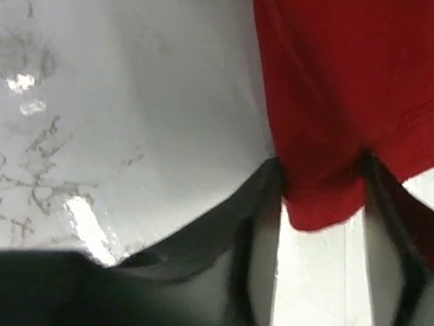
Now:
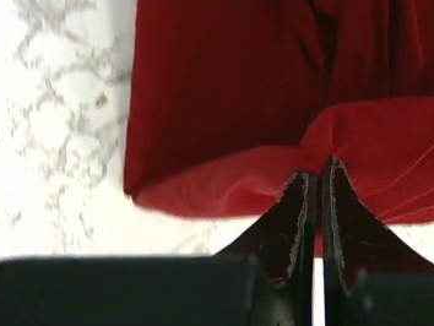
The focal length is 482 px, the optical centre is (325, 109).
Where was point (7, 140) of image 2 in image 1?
out of view
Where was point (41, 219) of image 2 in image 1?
out of view
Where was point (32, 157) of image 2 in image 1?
out of view
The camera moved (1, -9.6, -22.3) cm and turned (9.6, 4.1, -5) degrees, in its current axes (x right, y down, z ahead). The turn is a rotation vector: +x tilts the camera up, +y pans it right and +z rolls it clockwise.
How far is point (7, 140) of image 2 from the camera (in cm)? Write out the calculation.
In image 1: out of view, so can't triangulate
Estimated depth ≈ 24.7 cm
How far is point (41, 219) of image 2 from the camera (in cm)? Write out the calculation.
In image 1: out of view, so can't triangulate
Estimated depth ≈ 27.1 cm
